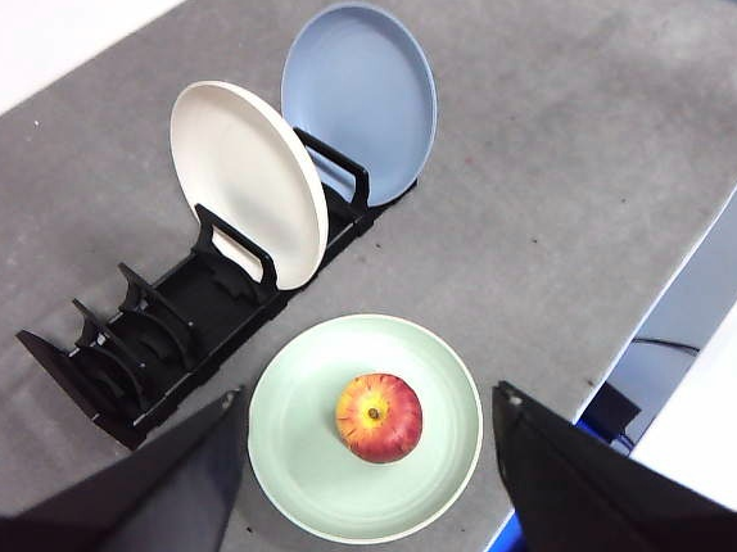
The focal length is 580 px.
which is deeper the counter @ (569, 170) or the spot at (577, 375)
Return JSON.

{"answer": "counter @ (569, 170)"}

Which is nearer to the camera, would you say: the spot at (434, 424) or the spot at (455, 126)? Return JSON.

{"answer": "spot at (434, 424)"}

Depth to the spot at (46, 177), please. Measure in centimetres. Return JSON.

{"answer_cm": 71.0}

